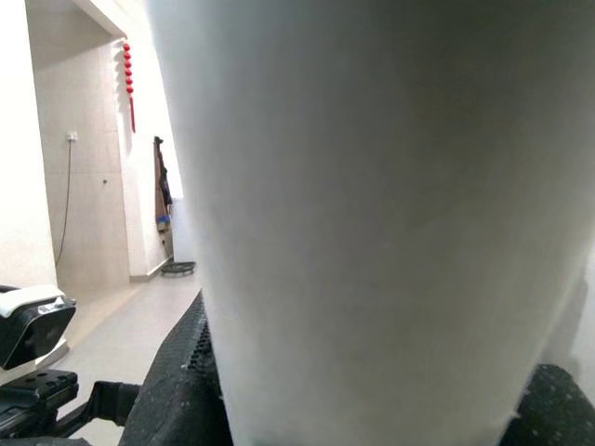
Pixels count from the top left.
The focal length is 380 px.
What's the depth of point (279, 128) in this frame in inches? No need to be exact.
Around 2 inches.
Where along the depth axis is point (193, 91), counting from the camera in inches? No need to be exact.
2 inches or so.
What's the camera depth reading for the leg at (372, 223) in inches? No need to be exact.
It's roughly 2 inches from the lens.
